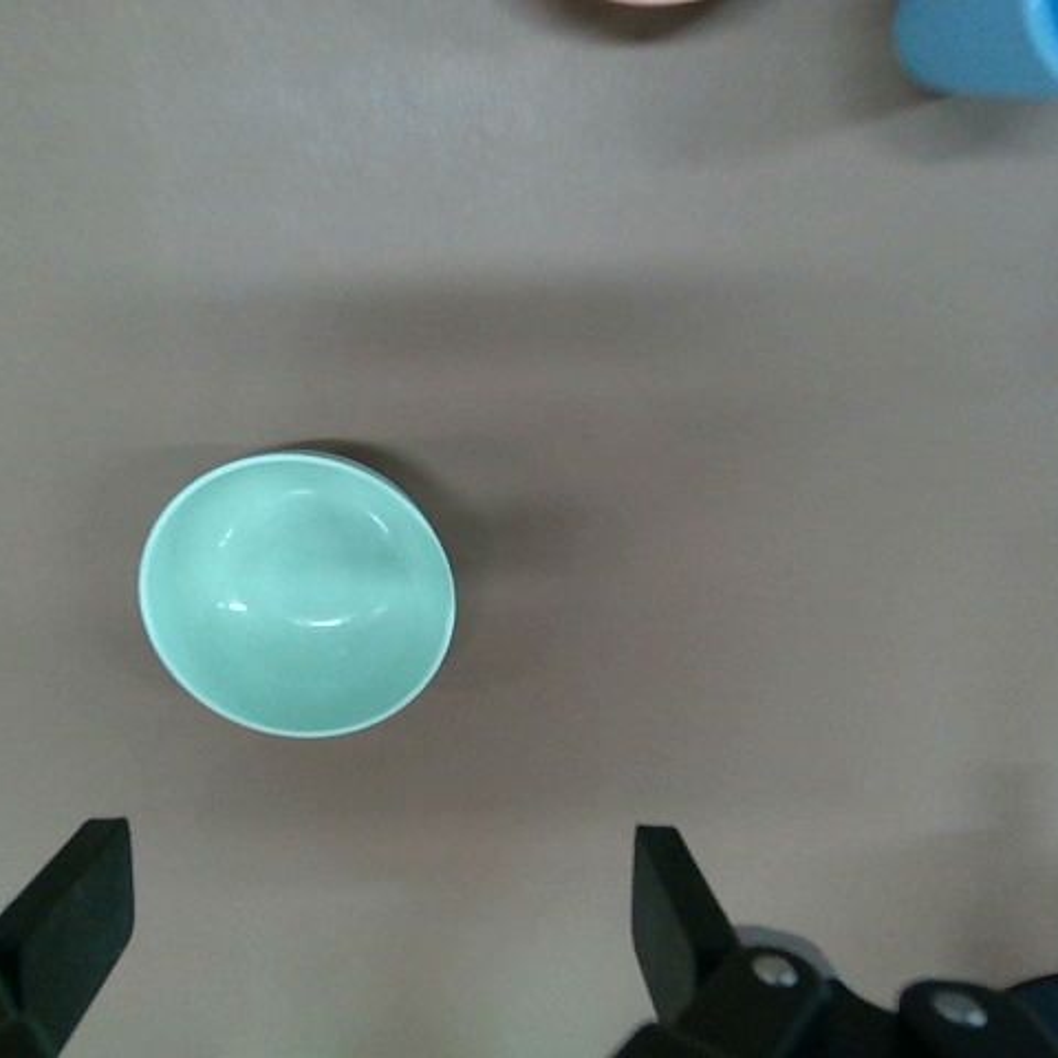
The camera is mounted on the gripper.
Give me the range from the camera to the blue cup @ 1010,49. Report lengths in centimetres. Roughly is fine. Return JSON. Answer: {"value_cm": 26}
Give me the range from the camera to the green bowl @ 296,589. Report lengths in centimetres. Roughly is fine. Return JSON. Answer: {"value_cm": 41}
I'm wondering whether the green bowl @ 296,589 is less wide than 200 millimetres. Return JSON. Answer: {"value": true}
